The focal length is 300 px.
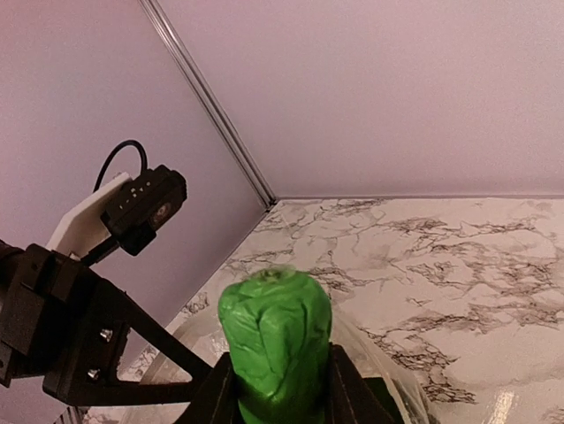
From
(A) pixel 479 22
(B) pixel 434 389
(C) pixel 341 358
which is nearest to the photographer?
(C) pixel 341 358

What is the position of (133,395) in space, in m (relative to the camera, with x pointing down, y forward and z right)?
(0.088, 0.116, -0.071)

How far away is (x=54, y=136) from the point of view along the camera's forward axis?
479 millimetres

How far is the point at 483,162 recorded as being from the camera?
416mm

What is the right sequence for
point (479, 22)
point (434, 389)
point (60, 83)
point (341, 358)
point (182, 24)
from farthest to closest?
point (182, 24) > point (60, 83) > point (479, 22) > point (434, 389) > point (341, 358)

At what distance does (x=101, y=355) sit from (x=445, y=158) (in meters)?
0.524

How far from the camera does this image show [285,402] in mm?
76

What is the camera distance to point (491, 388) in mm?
219

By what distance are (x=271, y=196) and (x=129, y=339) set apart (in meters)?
0.514

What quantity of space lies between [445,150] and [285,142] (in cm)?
35.2

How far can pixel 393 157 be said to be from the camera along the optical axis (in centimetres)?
52.8

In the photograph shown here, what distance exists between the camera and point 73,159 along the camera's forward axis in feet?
1.674

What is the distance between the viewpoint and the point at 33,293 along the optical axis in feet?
0.305

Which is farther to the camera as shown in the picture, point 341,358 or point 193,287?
point 193,287

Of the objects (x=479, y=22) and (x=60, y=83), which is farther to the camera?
(x=60, y=83)

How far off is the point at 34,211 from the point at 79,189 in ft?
0.341

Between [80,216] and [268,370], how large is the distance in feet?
0.424

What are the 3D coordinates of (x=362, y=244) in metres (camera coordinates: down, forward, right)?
(0.055, 0.497, 0.134)

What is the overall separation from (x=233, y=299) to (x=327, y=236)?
0.494 meters

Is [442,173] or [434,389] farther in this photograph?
[442,173]

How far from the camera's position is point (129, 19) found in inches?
22.33

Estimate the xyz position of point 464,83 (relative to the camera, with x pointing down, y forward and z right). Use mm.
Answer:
(-184, 361, 266)

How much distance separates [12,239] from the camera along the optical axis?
1.388 feet
